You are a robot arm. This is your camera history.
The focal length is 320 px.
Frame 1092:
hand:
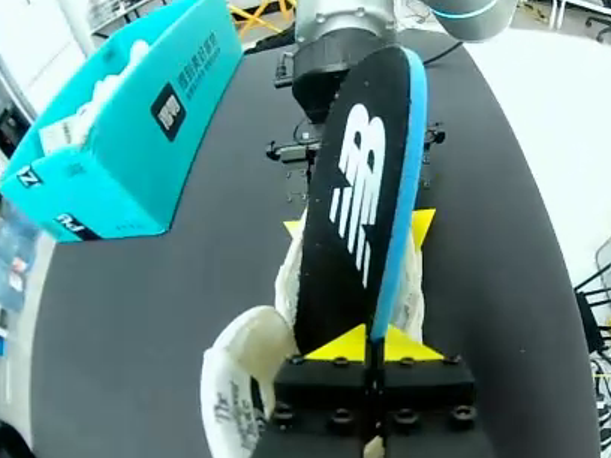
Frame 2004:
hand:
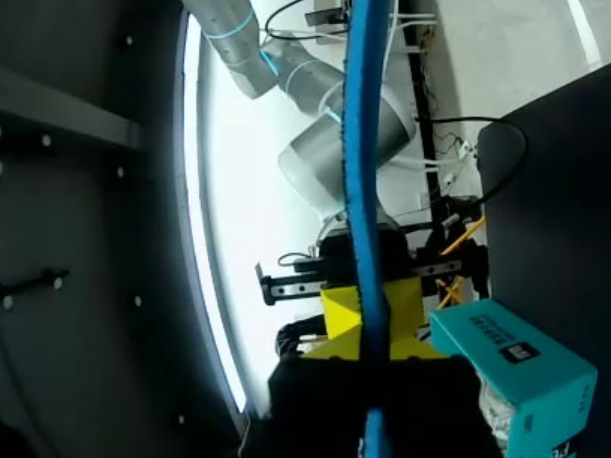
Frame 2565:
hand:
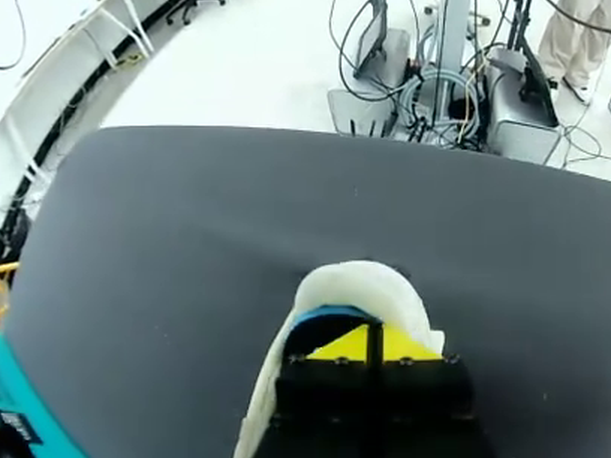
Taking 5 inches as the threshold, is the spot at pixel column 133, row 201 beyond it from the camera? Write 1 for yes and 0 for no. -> 1
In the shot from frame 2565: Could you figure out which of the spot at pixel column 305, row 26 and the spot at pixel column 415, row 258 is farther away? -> the spot at pixel column 305, row 26
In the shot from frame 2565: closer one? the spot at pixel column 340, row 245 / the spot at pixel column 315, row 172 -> the spot at pixel column 340, row 245
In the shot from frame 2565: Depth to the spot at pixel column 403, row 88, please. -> 34.6 inches
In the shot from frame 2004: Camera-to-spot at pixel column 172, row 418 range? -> 110.4 inches
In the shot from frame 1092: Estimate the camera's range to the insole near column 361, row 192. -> 4.6 inches
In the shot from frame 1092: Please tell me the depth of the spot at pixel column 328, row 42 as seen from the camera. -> 7.9 inches
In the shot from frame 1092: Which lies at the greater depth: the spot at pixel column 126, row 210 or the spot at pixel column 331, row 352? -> the spot at pixel column 126, row 210
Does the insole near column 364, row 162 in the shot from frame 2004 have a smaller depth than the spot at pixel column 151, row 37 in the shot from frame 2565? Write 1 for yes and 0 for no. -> 1
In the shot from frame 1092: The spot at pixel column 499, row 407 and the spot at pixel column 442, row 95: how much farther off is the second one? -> 7.1 inches
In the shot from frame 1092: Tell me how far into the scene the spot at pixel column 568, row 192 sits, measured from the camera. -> 38.7 inches
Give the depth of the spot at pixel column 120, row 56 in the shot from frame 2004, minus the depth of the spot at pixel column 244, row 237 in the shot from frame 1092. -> 85.0 inches
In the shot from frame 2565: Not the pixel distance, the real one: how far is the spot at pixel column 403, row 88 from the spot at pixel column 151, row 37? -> 117.3 inches
